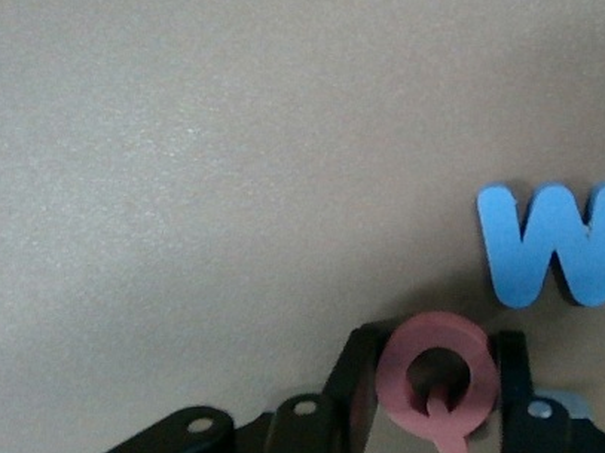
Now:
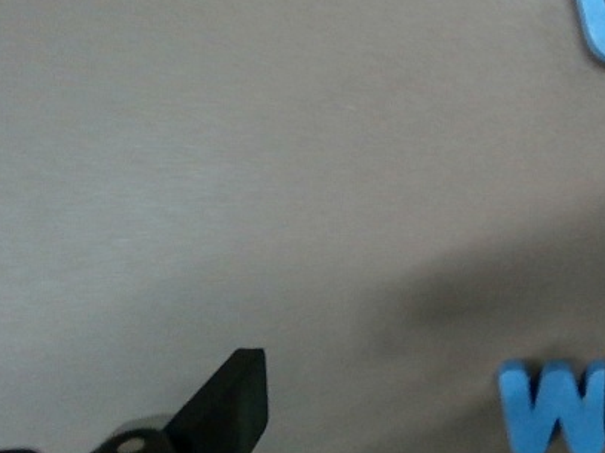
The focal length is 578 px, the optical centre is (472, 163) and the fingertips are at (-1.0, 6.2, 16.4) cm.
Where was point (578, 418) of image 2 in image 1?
[582, 250]
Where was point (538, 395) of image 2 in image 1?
[529, 223]
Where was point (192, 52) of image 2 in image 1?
out of view
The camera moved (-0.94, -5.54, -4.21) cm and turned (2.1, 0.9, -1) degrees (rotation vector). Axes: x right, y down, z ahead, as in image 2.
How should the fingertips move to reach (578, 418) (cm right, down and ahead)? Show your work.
Same point in image 1: (582, 250)
Lens distortion: small
Corrected for the turn = (582, 250) rotated by (-2.1, -0.9, 1) degrees = (572, 273)
Parallax in y = 273 - 418 = -145 px
Pixels from centre = 273 - 163 = 110 px
Depth = (focal length · move down - pixels from centre · move ahead) / parallax = (578 · (-5.54) - 110 · (-4.21)) / (-145) = (-3202.12 - (-463.1)) / (-145) = -2739.02 / (-145) = 18.9 cm
Right of the camera = (x - centre x) · depth / focal length = (578 - 472) · 18.9 / 578 = 3.5 cm
Down from the camera = (y - centre y) · depth / focal length = (418 - 163) · 18.9 / 578 = 8.3 cm
From the fingertips = (right, down, depth) - fingertips = (3.5, 8.3, 18.9) - (-1.0, 6.2, 16.4) = (4.5, 2.1, 2.5) cm
Between the fingers? no
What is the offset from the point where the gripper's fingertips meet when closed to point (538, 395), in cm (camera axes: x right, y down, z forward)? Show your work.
Same point in image 1: (529, 223)
Lens distortion: small
Corrected for the turn = (529, 223) rotated by (-2.1, -0.9, 1) degrees = (519, 245)
Parallax in y = 245 - 395 = -150 px
Pixels from centre = 245 - 163 = 82 px
Depth = (focal length · move down - pixels from centre · move ahead) / parallax = (578 · (-5.54) - 82 · (-4.21)) / (-150) = (-3202.12 - (-345.22)) / (-150) = -2856.9 / (-150) = 19.0 cm
Right of the camera = (x - centre x) · depth / focal length = (538 - 472) · 19.0 / 578 = 2.2 cm
Down from the camera = (y - centre y) · depth / focal length = (395 - 163) · 19.0 / 578 = 7.6 cm
From the fingertips = (right, down, depth) - fingertips = (2.2, 7.6, 19.0) - (-1.0, 6.2, 16.4) = (3.2, 1.4, 2.6) cm
Between the fingers? no
